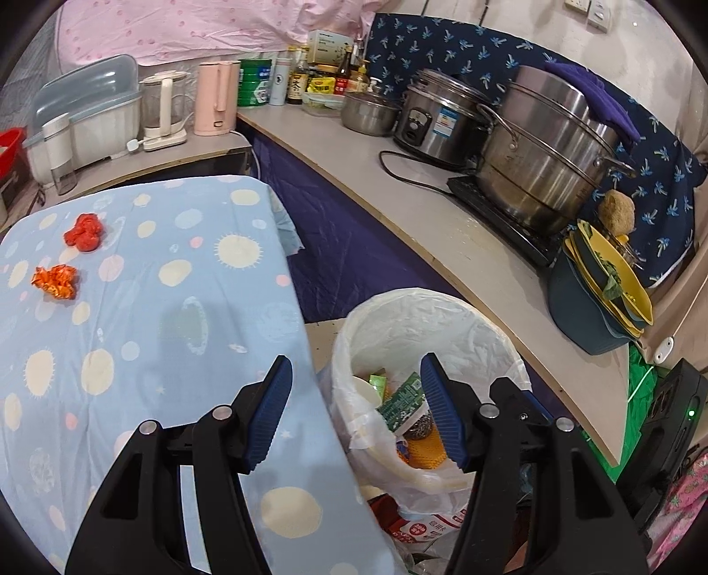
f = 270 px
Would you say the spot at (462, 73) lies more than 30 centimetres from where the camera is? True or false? true
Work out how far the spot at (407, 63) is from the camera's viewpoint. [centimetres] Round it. roughly 81 centimetres
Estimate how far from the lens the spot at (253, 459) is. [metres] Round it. roughly 0.06 metres
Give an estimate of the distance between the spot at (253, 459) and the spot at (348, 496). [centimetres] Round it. roughly 20 centimetres
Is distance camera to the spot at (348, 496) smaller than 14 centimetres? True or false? false
